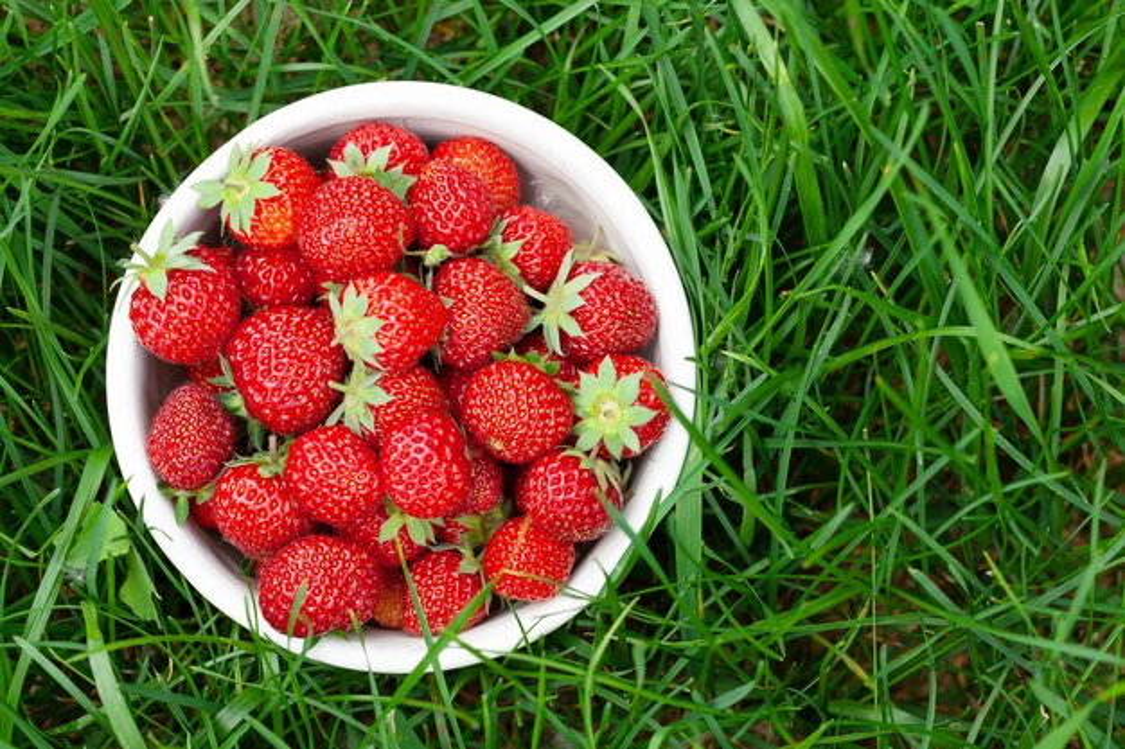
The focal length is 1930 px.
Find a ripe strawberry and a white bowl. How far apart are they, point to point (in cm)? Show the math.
Ripe strawberry: pixel (184, 299), depth ≈ 49.2 cm
White bowl: pixel (543, 185), depth ≈ 54.3 cm
Difference across the image ≈ 9.7 cm
Depth difference = 54.3 − 49.2 = 5.1 cm
Total distance = √(difference across the image² + depth difference²) = √(9.7² + 5.1²) = 11.0 cm
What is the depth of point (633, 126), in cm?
57.9
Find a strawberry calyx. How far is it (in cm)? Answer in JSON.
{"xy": [610, 410], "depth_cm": 49.8}
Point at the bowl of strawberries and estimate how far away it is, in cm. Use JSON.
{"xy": [403, 374], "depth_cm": 49.5}
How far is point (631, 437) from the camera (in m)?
0.495
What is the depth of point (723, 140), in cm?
55.9
